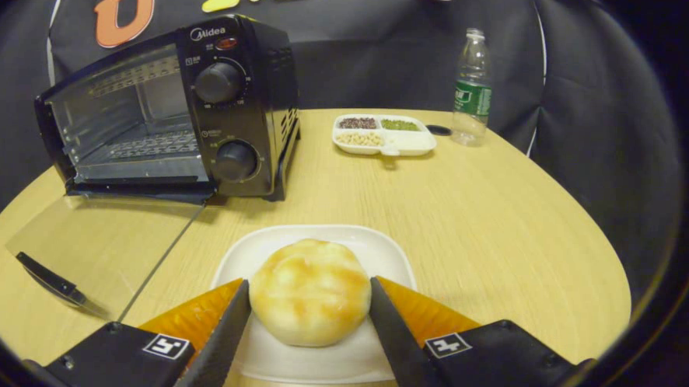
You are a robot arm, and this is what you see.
1. Is the surface at (363, 99) nearer to the point the photo was taken from than the surface at (368, 294)?
No
2. Which is more close to camera, the surface at (382, 200) or the surface at (379, 164)?
Closer: the surface at (382, 200)
3. Is the surface at (351, 272) less than 3 inches from the camera?
No
4. The surface at (489, 74) vs the surface at (242, 287), which is nearer the lens?
The surface at (242, 287), I think.
5. What's the 3D distance the surface at (242, 287) to the surface at (368, 294) in inches? Roughly is fine.
Roughly 3 inches in a straight line.
6. How far from the surface at (489, 74) is the surface at (363, 99) in inches? Roughly is fine.
It comes to 15 inches.
